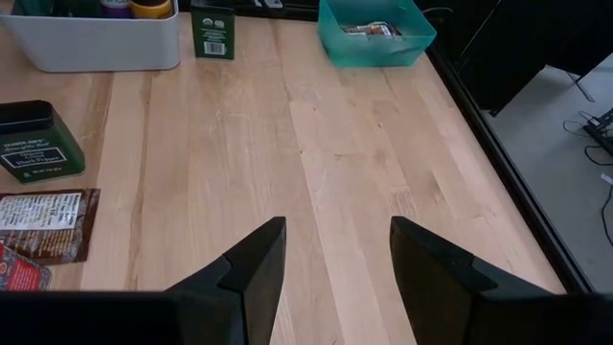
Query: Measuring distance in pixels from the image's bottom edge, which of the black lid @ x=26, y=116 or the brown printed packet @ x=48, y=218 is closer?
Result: the brown printed packet
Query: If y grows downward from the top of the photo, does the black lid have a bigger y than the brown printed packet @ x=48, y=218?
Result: no
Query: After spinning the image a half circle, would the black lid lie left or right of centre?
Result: right
